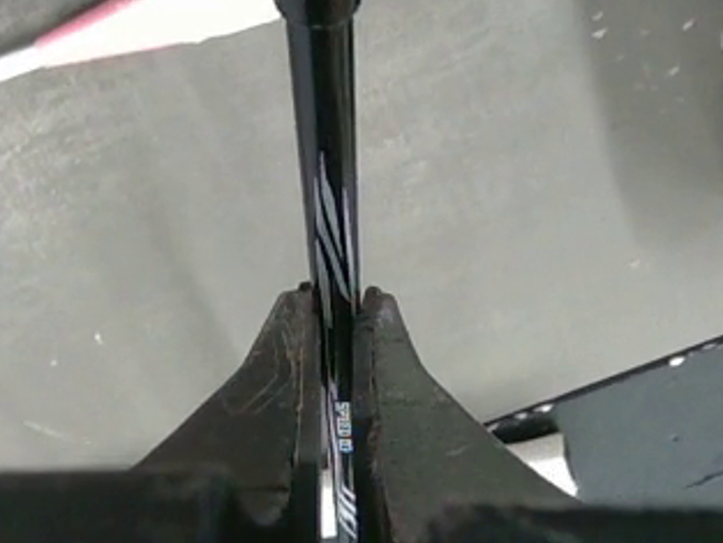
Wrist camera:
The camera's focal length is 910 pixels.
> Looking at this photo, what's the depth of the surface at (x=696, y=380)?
Looks like 36.0 cm.
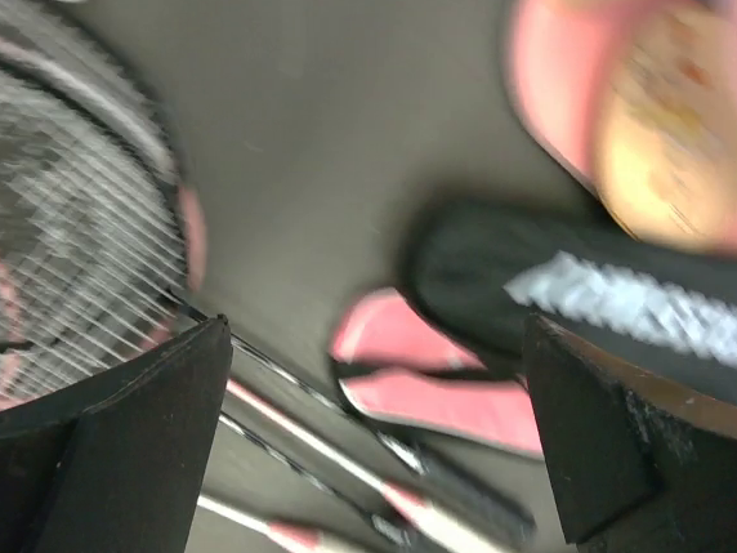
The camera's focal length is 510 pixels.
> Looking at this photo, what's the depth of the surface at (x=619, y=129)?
Looks like 40.1 cm.
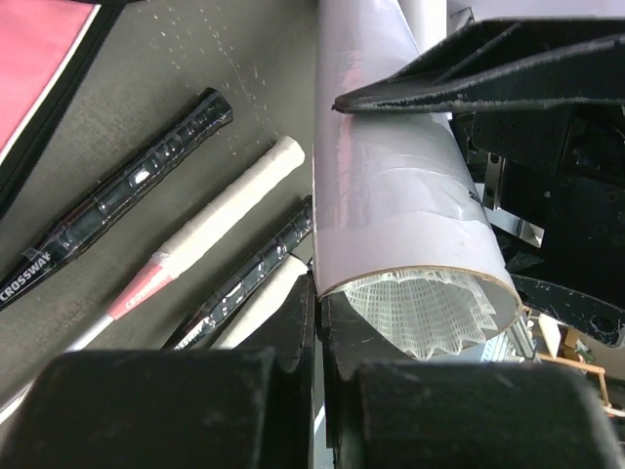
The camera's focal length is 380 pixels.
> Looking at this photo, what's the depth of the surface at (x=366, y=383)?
Looks like 3.6 cm.
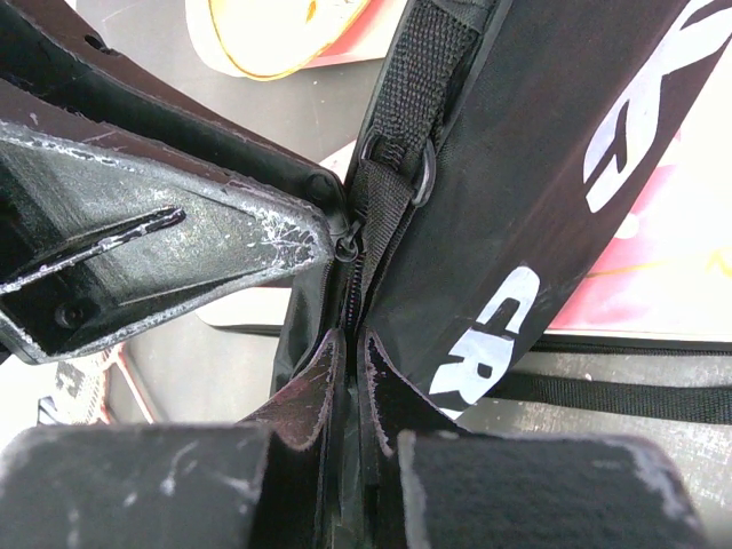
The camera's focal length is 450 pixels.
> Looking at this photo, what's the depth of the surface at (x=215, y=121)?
Looks like 11.9 cm.
